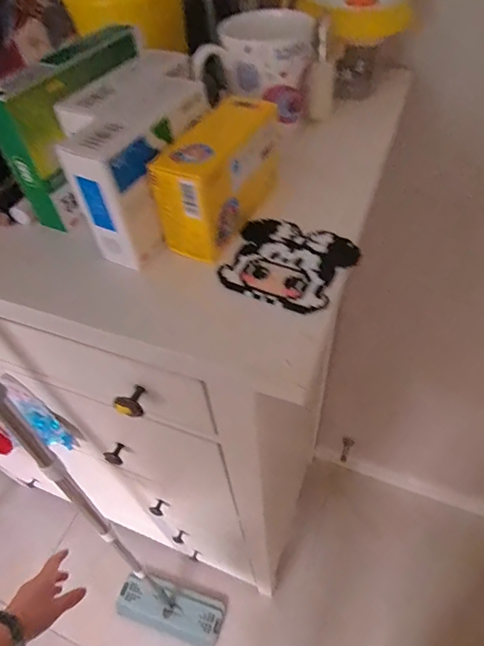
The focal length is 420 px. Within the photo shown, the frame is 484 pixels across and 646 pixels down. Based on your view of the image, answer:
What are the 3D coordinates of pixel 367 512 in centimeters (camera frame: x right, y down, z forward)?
(40.4, 60.6, 135.1)

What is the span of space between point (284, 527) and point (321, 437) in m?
0.312

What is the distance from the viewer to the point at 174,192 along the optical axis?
30.3cm

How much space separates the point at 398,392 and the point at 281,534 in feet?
1.941

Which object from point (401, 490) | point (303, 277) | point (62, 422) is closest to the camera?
point (303, 277)

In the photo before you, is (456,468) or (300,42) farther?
(456,468)

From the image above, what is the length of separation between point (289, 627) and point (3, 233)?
1.330m

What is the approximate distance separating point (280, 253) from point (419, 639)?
4.293 ft

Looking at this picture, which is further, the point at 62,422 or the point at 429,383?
the point at 429,383

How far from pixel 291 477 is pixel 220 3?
1.225m

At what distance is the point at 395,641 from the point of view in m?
1.164

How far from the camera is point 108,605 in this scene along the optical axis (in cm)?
129.3

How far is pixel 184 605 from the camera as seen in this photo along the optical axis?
128.0cm

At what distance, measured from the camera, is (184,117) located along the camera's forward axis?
31.7 cm

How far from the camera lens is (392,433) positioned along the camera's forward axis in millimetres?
1281

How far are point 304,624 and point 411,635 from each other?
29.5cm

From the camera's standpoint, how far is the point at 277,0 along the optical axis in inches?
19.58

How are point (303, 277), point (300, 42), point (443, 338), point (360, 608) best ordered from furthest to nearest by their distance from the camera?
1. point (360, 608)
2. point (443, 338)
3. point (300, 42)
4. point (303, 277)

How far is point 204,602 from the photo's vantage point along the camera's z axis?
1285 millimetres

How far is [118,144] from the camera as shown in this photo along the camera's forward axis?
0.903 feet

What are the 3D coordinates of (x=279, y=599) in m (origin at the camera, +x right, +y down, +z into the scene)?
(0.112, 0.834, 1.272)

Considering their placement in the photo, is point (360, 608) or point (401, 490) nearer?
point (360, 608)

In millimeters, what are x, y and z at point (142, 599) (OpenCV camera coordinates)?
(-303, 841, 1282)
